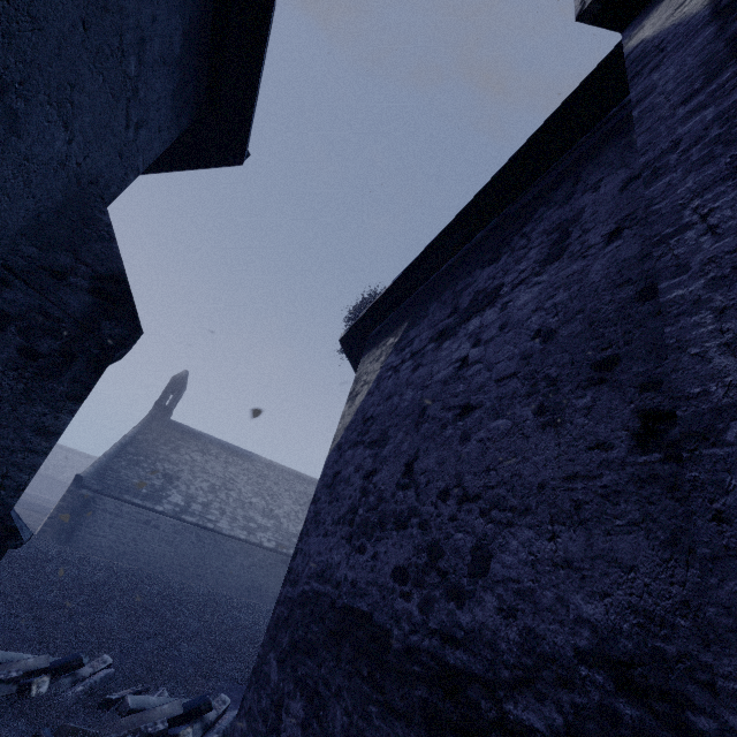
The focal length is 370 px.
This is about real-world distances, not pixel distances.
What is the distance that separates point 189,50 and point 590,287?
4.74 metres

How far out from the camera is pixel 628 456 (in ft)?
6.91

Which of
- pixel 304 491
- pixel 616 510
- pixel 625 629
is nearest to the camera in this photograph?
pixel 625 629

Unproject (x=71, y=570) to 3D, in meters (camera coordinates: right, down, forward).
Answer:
(-10.36, 7.06, 12.88)

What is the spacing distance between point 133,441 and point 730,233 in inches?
1158

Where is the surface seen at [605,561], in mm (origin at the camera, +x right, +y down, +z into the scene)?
(1266, 1032, 1971)

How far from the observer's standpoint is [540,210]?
4129 millimetres

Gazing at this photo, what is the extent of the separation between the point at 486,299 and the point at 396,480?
2319mm

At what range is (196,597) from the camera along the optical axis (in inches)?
577

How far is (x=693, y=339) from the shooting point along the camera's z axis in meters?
1.36

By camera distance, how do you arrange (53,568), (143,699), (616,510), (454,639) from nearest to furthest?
(616,510), (454,639), (143,699), (53,568)

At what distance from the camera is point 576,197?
362 centimetres

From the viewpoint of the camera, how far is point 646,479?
1.97m

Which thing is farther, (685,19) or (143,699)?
(143,699)

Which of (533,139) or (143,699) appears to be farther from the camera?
(143,699)

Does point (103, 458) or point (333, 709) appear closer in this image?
point (333, 709)

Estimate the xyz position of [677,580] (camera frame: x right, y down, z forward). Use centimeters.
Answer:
(141, 97, 168)

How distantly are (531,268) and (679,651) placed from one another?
312 centimetres

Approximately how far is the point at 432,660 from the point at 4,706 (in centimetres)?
529

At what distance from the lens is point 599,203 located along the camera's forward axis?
3.29 metres

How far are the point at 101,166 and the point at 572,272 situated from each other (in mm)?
4486

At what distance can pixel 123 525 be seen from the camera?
20.3 meters

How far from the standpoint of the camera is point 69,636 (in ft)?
23.6
